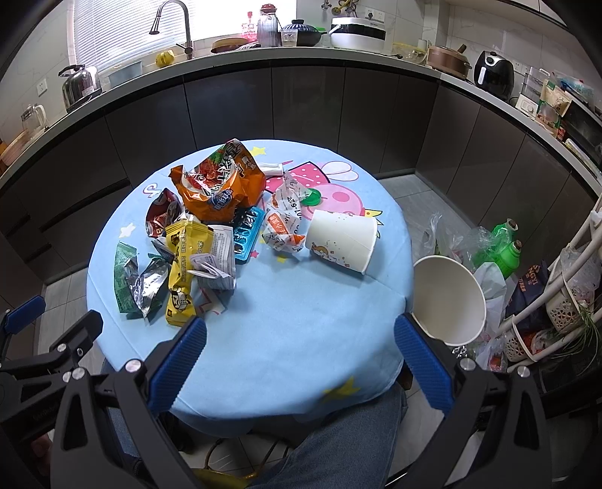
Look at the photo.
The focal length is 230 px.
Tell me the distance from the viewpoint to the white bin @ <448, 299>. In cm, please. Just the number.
45.8
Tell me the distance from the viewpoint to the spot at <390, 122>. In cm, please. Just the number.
107.3
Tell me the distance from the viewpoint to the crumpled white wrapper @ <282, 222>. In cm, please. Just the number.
28.4
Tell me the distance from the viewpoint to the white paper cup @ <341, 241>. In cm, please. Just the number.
26.2
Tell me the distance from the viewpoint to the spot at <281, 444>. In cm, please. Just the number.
54.4
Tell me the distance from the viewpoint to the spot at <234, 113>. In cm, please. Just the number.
76.6
